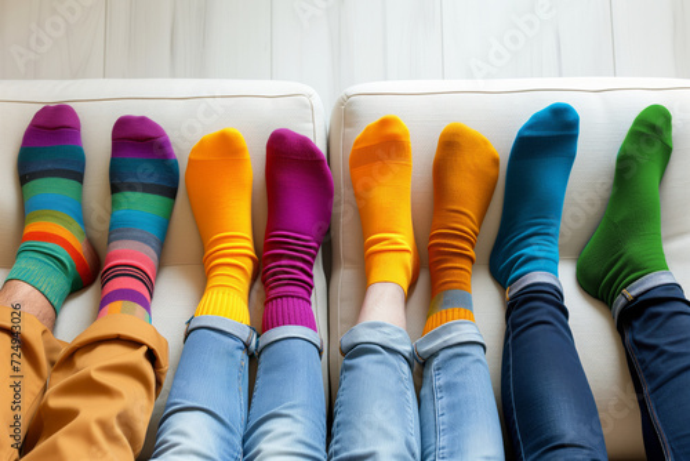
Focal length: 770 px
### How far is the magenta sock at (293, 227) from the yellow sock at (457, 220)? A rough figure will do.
The magenta sock at (293, 227) and the yellow sock at (457, 220) sit about 8 inches from each other.

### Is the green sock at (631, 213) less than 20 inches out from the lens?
no

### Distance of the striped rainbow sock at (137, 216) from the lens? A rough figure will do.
The striped rainbow sock at (137, 216) is at a depth of 40 inches.

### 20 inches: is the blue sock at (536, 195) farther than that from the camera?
yes

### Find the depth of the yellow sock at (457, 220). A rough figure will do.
From the lens, the yellow sock at (457, 220) is about 39 inches away.

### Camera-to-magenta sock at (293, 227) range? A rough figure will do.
From the look of it, the magenta sock at (293, 227) is 40 inches from the camera.

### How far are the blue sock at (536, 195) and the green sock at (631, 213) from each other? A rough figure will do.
The blue sock at (536, 195) and the green sock at (631, 213) sit about 5 inches from each other.

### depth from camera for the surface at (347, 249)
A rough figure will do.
Looking through the camera, the surface at (347, 249) is about 40 inches away.

